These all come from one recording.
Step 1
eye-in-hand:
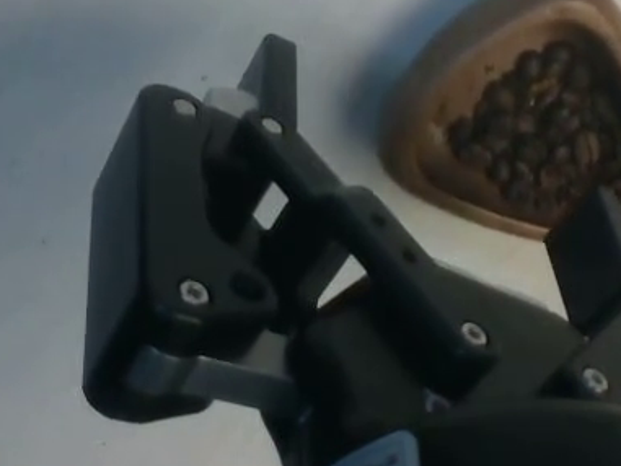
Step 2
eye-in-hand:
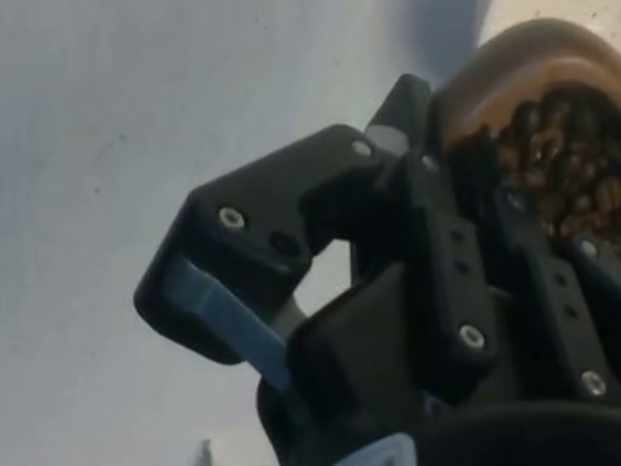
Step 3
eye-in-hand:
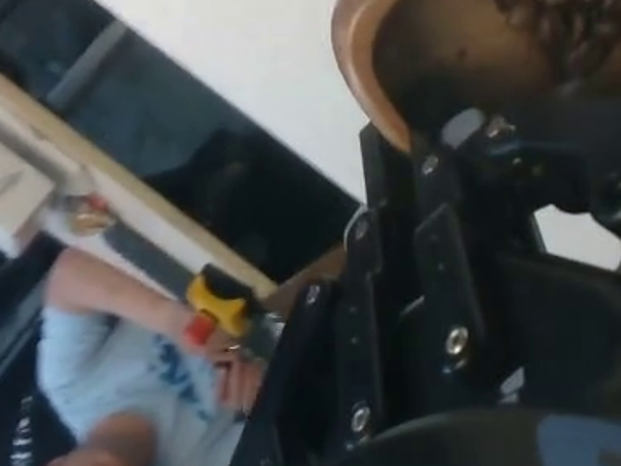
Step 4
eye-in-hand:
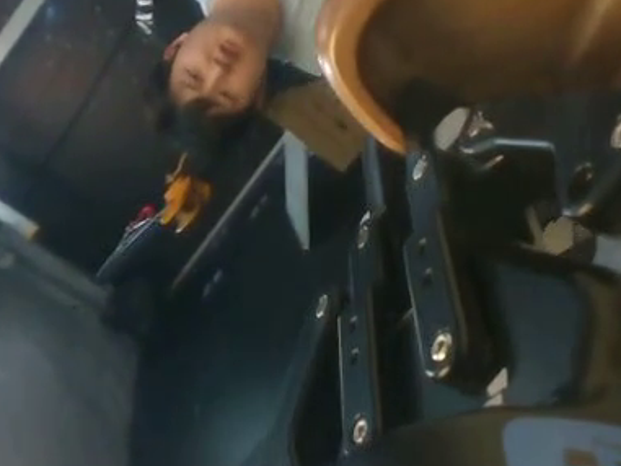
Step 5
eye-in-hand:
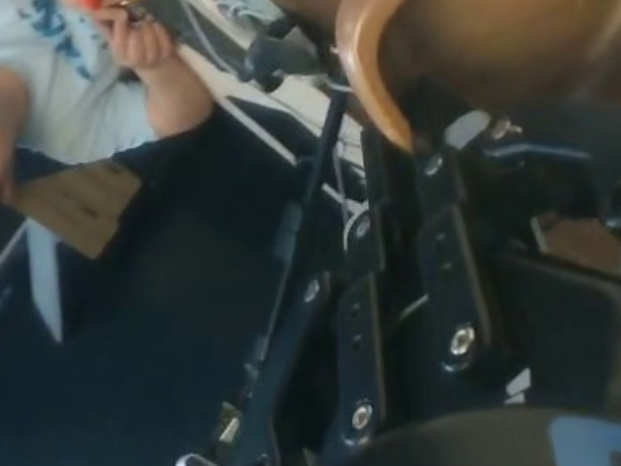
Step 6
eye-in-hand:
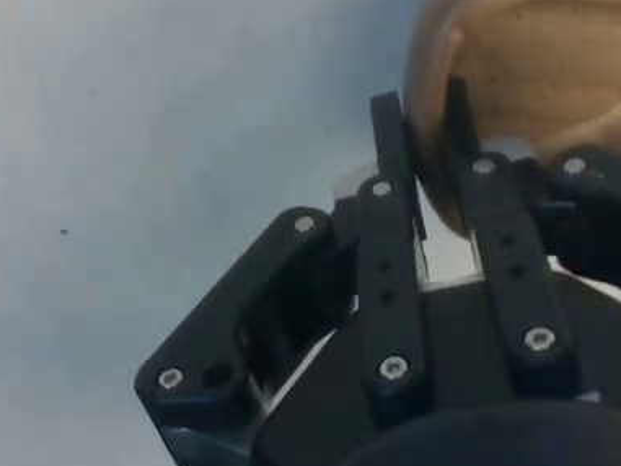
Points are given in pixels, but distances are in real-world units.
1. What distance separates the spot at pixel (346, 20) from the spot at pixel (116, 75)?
75 millimetres
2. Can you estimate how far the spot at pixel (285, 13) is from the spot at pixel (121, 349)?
165 millimetres
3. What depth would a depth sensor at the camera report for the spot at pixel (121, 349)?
395 millimetres
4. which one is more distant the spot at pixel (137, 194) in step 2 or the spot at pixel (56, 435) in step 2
the spot at pixel (56, 435) in step 2
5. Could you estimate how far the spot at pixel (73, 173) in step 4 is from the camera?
4705 millimetres
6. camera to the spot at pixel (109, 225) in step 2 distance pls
493 millimetres
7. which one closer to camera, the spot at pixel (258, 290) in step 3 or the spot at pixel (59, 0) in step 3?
the spot at pixel (258, 290) in step 3
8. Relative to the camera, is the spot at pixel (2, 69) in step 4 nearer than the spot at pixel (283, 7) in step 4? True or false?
false
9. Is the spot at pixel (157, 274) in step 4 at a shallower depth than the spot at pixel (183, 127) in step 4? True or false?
false
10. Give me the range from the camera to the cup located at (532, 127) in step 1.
307 millimetres
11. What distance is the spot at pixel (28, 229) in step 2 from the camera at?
487 millimetres
